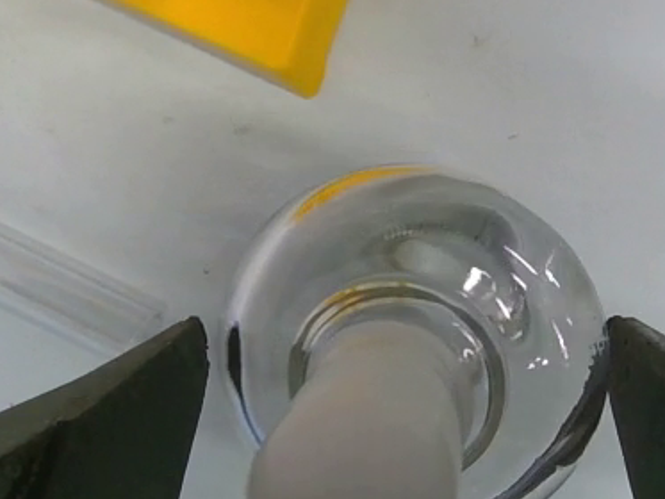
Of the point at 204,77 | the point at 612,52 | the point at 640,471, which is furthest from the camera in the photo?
the point at 204,77

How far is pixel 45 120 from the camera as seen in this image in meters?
0.204

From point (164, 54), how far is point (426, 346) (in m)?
0.117

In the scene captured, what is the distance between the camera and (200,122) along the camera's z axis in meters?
0.192

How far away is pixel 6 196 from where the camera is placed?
212 mm

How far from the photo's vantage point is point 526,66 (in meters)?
0.167

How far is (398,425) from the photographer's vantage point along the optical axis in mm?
90

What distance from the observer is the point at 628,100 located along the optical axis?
161 mm

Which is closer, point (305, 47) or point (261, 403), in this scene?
point (261, 403)

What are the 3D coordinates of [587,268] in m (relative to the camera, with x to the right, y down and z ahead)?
(0.065, 0.005, 0.170)

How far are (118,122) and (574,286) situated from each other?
0.131 m

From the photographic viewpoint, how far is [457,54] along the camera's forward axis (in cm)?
17.1

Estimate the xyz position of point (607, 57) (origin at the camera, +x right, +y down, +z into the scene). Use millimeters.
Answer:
(66, -46, 161)

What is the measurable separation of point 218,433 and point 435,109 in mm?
111

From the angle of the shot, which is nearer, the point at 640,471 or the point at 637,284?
the point at 640,471

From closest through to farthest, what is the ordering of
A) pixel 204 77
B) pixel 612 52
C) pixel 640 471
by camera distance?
pixel 640 471 → pixel 612 52 → pixel 204 77

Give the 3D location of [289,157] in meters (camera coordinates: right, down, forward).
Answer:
(-0.011, -0.024, 0.187)

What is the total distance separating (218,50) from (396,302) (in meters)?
0.087

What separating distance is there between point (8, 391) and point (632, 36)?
20.4 centimetres

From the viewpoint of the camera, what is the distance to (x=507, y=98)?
0.169 meters

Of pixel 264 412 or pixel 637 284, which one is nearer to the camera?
pixel 264 412

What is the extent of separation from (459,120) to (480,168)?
0.043ft

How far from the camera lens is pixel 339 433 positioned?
8.9 centimetres
